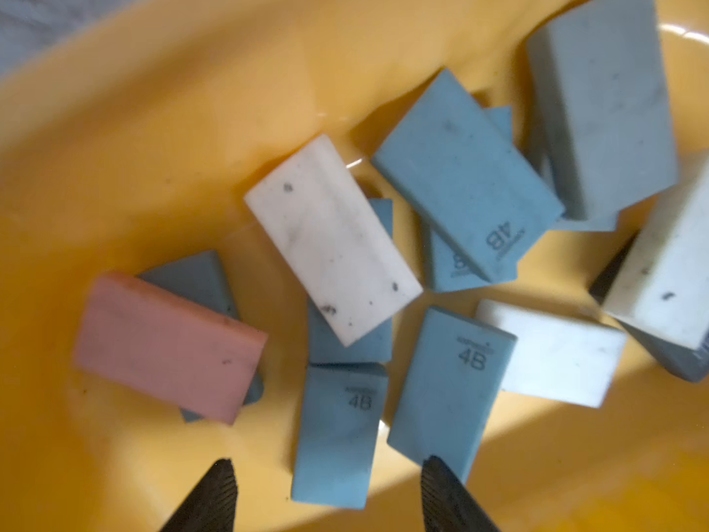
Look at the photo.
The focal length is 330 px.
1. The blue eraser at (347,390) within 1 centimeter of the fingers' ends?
No.
